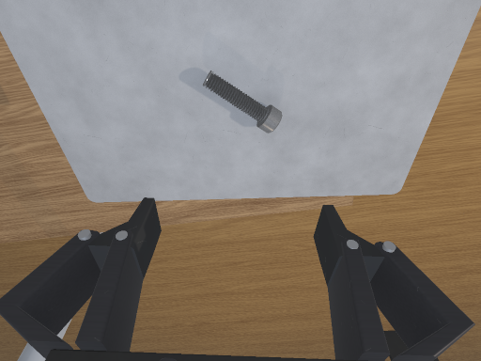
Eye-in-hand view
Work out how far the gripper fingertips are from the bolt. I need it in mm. 198 millimeters.
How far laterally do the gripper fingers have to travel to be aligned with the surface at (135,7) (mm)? Left: 110 millimeters.
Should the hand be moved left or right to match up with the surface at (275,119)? Right.
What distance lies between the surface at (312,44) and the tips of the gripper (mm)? 238 millimeters.
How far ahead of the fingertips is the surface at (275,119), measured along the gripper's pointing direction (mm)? 193 millimeters.
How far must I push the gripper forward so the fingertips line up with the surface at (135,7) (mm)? 219 millimeters.
